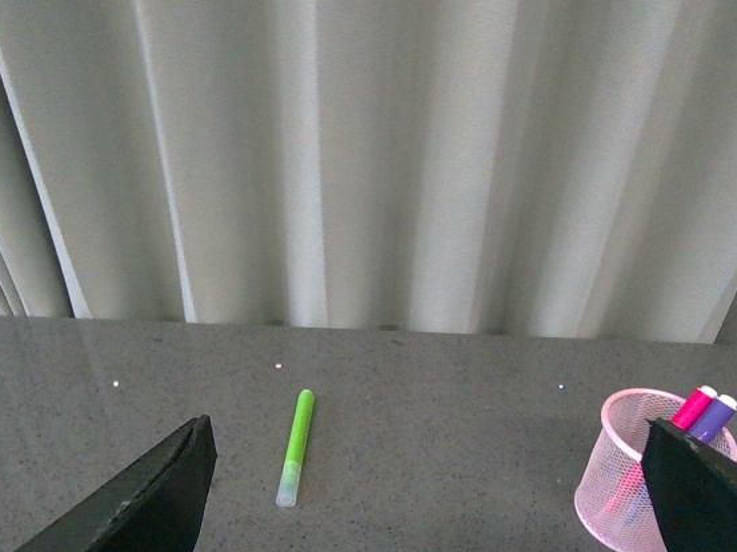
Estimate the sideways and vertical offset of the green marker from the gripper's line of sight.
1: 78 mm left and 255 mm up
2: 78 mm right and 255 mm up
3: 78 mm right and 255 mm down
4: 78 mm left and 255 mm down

4

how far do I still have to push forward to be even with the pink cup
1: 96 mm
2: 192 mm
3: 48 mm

2

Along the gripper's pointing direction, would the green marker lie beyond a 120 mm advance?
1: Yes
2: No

1

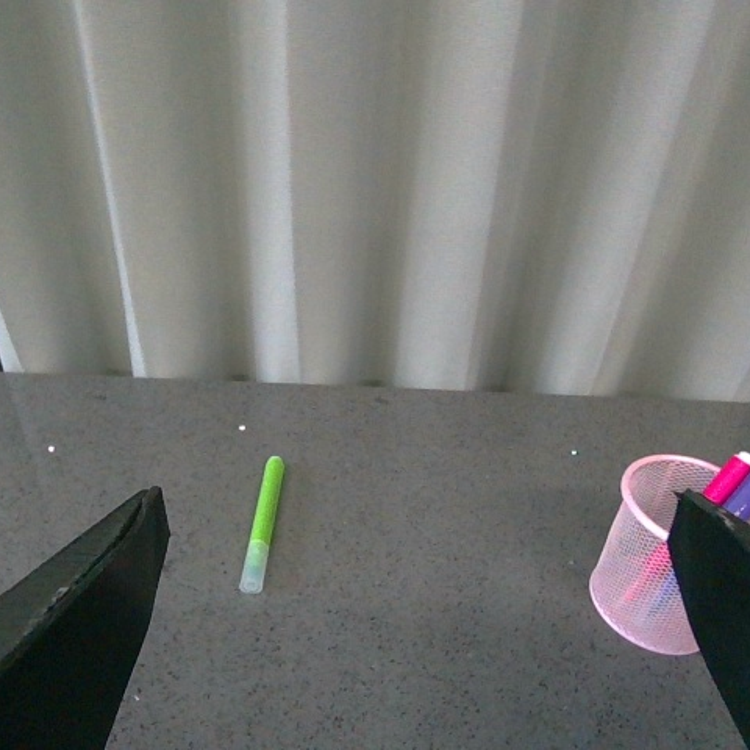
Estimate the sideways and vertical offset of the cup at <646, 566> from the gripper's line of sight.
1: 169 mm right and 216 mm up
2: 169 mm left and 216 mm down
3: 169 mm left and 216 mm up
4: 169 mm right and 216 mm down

4

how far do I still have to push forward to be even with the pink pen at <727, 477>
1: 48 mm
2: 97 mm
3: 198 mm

3

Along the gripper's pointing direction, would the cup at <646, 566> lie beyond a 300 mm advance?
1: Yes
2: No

2

